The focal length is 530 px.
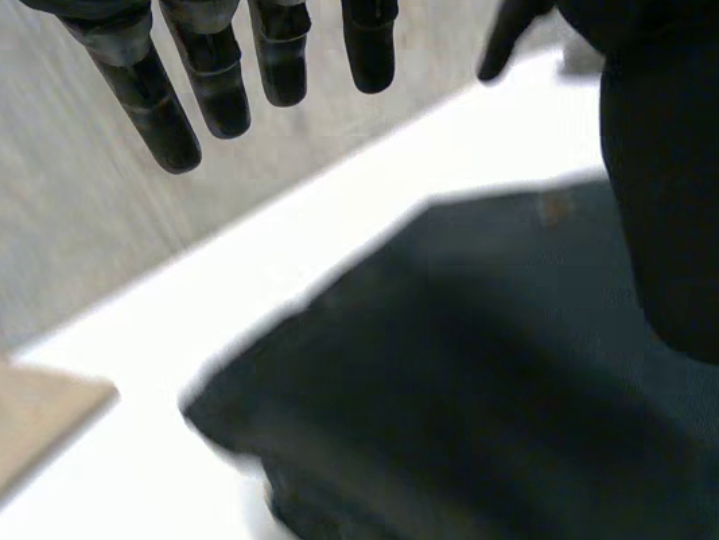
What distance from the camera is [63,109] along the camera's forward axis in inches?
22.38

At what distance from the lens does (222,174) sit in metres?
0.665

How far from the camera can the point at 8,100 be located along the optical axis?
54.4 cm

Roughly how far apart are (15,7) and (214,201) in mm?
263

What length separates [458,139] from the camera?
0.600 meters

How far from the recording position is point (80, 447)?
0.346m

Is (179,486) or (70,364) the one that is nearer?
(179,486)

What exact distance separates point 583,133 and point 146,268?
1.641ft

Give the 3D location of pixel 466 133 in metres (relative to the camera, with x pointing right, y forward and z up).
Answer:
(0.123, 0.609, 0.156)

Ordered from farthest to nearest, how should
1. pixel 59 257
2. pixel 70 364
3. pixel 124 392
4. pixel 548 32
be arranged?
pixel 548 32, pixel 59 257, pixel 70 364, pixel 124 392

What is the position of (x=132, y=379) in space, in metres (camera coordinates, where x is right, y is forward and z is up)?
(-0.172, 0.405, -0.083)

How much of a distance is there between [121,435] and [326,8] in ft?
1.882

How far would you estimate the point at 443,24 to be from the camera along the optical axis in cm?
78.4

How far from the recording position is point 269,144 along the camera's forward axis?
688 mm

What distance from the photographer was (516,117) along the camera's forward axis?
0.583 meters

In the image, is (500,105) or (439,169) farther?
(500,105)

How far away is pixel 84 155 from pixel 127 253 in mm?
115

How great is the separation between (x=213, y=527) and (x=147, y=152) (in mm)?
484

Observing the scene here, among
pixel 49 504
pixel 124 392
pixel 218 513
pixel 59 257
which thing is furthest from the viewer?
pixel 59 257

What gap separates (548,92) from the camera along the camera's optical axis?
0.622 m

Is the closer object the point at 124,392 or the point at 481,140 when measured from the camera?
the point at 124,392

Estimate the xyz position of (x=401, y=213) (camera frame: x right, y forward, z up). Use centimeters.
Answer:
(3.8, 47.6, 5.1)

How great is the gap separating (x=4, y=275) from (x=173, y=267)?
0.166 m
